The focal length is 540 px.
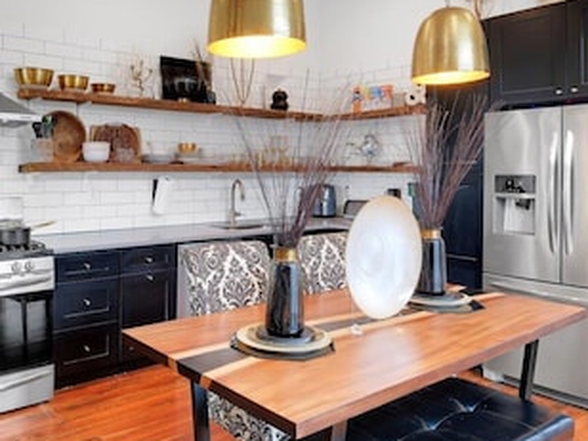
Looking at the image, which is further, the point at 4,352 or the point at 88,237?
the point at 88,237

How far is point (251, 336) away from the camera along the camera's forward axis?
1.75m

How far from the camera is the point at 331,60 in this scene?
5.31m

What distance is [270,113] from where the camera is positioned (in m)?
4.44

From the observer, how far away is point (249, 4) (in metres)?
1.53

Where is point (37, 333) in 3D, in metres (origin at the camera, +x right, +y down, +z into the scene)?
(-1.47, 0.65, 2.92)

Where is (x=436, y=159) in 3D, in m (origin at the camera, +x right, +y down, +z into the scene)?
(0.57, -0.27, 2.43)

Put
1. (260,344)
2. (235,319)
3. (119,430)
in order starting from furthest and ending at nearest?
(119,430) → (235,319) → (260,344)

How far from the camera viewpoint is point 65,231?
3.62m

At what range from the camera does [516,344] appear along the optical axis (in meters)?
2.00

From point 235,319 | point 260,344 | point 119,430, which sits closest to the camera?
point 260,344

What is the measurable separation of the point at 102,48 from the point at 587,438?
146 inches

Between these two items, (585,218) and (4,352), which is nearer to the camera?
(4,352)

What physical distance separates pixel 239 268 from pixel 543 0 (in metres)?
2.88

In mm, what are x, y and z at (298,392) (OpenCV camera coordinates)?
(-4, 420, 1415)

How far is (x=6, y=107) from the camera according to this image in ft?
9.27

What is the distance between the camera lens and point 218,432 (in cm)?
287

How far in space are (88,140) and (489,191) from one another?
2.69 m

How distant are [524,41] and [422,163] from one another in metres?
1.69

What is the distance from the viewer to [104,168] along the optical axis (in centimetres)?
347

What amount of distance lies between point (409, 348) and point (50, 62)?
2978 millimetres

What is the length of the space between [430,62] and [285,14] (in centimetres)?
100
